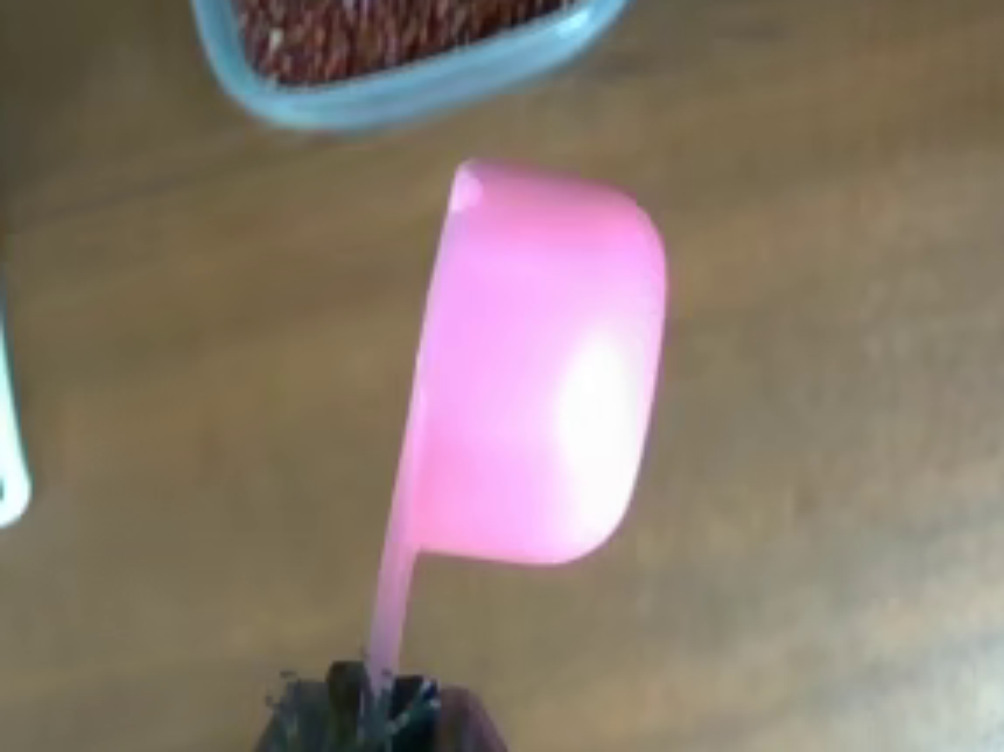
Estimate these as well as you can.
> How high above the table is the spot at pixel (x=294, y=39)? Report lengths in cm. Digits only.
5.8
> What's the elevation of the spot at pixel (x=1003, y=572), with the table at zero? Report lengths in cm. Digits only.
0.0
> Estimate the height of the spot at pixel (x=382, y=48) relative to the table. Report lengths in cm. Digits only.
4.7
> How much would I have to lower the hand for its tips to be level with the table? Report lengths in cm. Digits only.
34.9
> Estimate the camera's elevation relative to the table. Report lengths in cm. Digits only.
44.6
